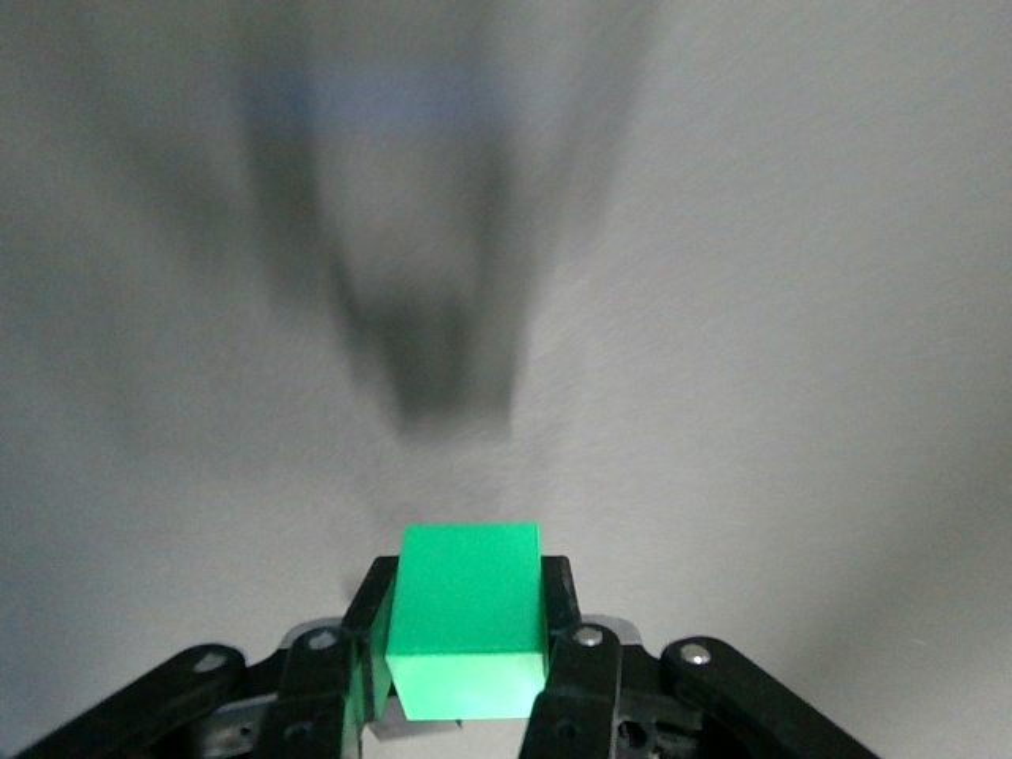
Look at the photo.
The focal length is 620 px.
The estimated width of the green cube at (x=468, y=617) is 3 cm.
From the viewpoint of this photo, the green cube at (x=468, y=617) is 13 cm away.
